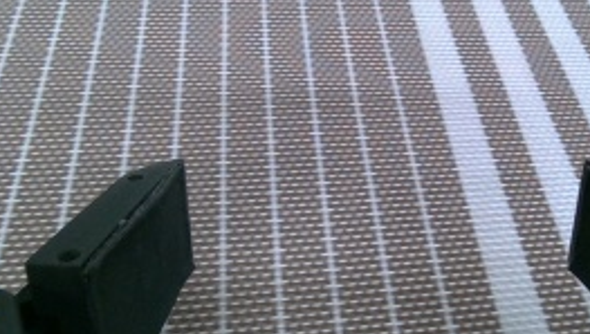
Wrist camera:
> Is the camera more than 7 cm away from pixel <483, 59>?
yes
> What depth would a depth sensor at the camera report for pixel <102, 167>? Use centimetres. Roughly is fine. Just the number.
13
> Report the depth value at pixel <220, 193>. Use centimetres. Roughly is fine. Just the number.
13
> Could you tell me how far apart pixel <102, 167> and pixel <389, 126> really are? Use centimetres. Roughly is fine. Just the number.
8
> the depth at pixel <218, 254>? Use centimetres. Roughly is fine. Just the number.
12
> Is it pixel <106, 84> or pixel <391, 243> that's farther from the camera?
pixel <106, 84>
